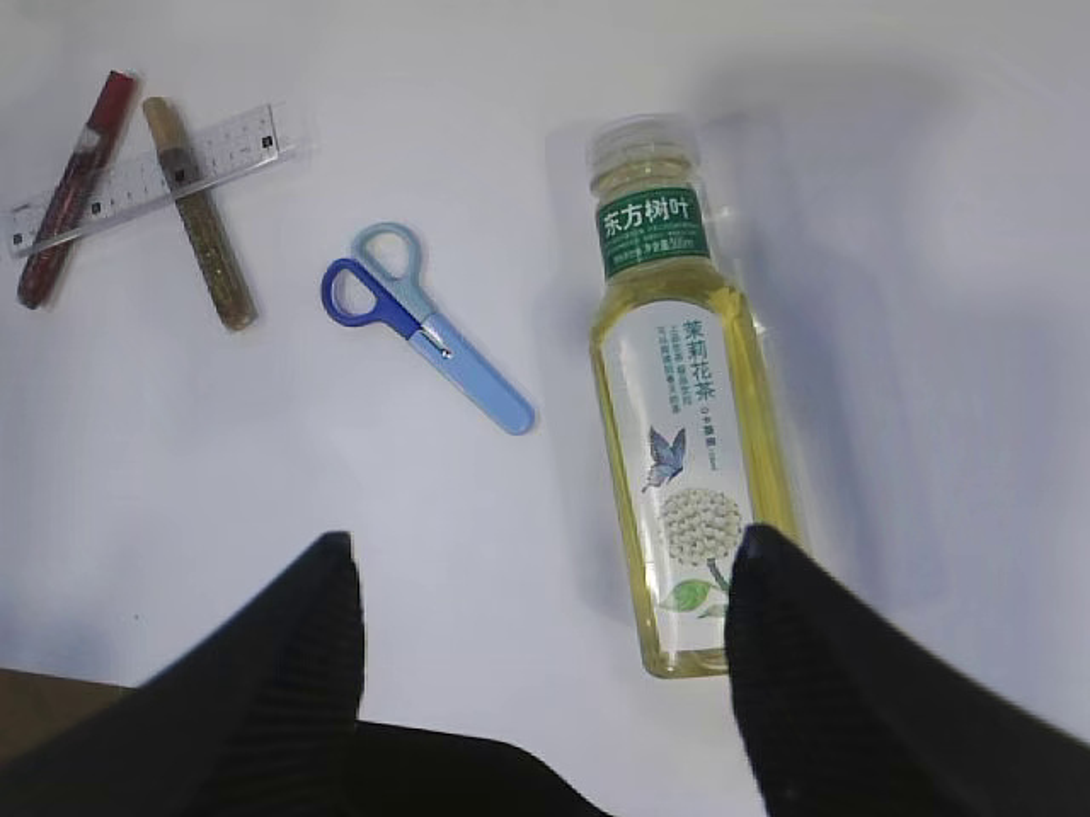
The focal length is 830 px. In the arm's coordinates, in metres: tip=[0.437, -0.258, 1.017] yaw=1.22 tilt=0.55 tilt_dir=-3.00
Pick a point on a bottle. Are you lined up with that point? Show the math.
Bottle: at (699, 468)
Going straight down, the gripper lands at: (670, 474)
Gap right in the picture ~ 0.010 m
Gap up in the picture ~ 0.002 m
Picture right, in the arm's axes = (cos(yaw), sin(yaw)) = (cos(1.22), sin(1.22)) = (0.344, 0.939)
Picture up, in the arm's axes = (-sin(yaw), cos(yaw)) = (-0.939, 0.344)
Move = gap right * picture right + gap up * picture up = 0.010 * (0.344, 0.939) + 0.002 * (-0.939, 0.344) = (0.002, 0.010) m
Goal = tip + move = (0.437, -0.258) + (0.002, 0.010) = (0.439, -0.248) m
Length of the move = sqrt(0.002**2 + 0.010**2) = 0.010 m
Lined up (within 0.02 m)? 0.010 < 0.02, so yes
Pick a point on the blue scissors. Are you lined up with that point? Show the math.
Blue scissors: at (402, 307)
Going straight down, the gripper lands at: (670, 474)
Gap right in the picture ~ -0.128 m
Gap up in the picture ~ 0.070 m
Picture right, in the arm's axes = (cos(yaw), sin(yaw)) = (cos(1.22), sin(1.22)) = (0.344, 0.939)
Picture up, in the arm's axes = (-sin(yaw), cos(yaw)) = (-0.939, 0.344)
Move = gap right * picture right + gap up * picture up = -0.128 * (0.344, 0.939) + 0.070 * (-0.939, 0.344) = (-0.110, -0.096) m
Goal = tip + move = (0.437, -0.258) + (-0.110, -0.096) = (0.327, -0.354) m
Length of the move = sqrt((-0.110)**2 + (-0.096)**2) = 0.146 m
Lined up (within 0.02 m)? 0.146 >= 0.02, so no
